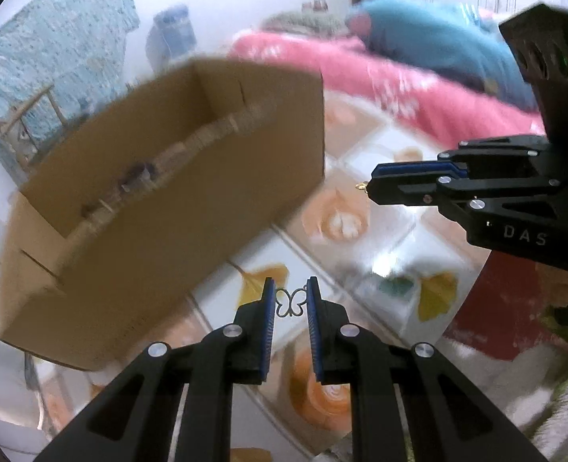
> Which is the more distant of point (x=473, y=293) and point (x=336, y=404)?
Point (x=473, y=293)
> In this picture, how far from the camera is point (x=325, y=32)? Answer in centimetres.
46.6 centimeters
> Relative to the camera, is point (x=414, y=203) farther off than point (x=216, y=195)?
No
> Point (x=157, y=53) or point (x=230, y=316): which one is nearer the camera?
Point (x=230, y=316)
